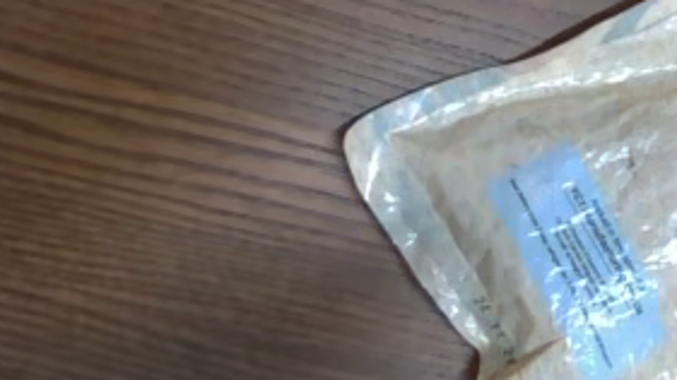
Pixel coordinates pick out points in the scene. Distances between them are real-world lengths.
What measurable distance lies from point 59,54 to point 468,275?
14.8 cm

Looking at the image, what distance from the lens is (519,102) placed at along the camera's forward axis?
0.264 meters

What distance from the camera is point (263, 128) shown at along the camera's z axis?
268mm

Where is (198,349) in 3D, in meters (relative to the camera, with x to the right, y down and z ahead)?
(-0.045, 0.053, 0.269)

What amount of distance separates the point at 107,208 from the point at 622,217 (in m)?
0.167

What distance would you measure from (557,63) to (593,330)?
3.61 inches

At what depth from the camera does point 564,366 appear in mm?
245

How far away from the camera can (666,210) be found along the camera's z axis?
0.245 metres

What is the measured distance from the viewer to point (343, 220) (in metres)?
0.270

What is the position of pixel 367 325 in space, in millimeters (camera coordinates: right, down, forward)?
(11, 47, 271)

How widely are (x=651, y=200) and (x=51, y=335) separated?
199 mm

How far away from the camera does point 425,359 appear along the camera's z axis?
0.273 metres

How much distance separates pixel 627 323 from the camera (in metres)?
0.243

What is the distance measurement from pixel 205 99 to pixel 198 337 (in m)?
0.079

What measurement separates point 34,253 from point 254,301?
2.73 inches

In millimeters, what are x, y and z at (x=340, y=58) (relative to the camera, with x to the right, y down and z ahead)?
(2, -44, 268)

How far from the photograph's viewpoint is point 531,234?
0.247m

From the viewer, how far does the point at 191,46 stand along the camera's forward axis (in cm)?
26.5
